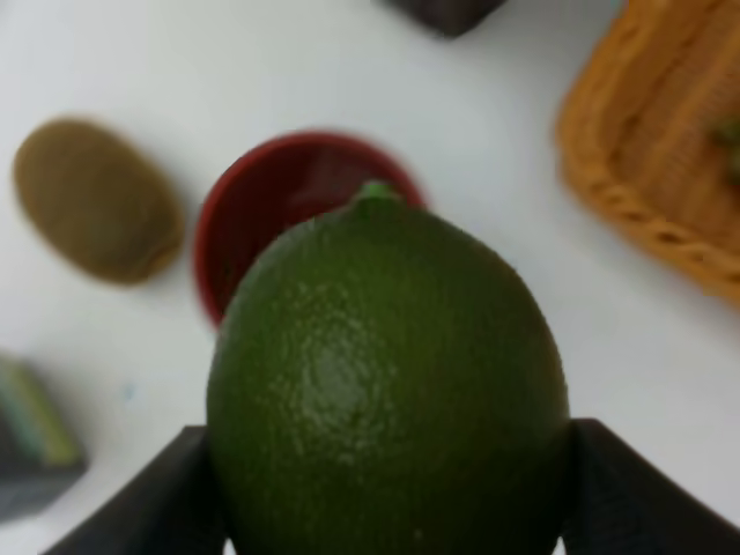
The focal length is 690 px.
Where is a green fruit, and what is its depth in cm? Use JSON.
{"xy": [387, 382], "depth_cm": 8.7}
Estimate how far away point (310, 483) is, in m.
0.087
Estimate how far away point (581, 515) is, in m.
0.107
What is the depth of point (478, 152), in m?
0.340
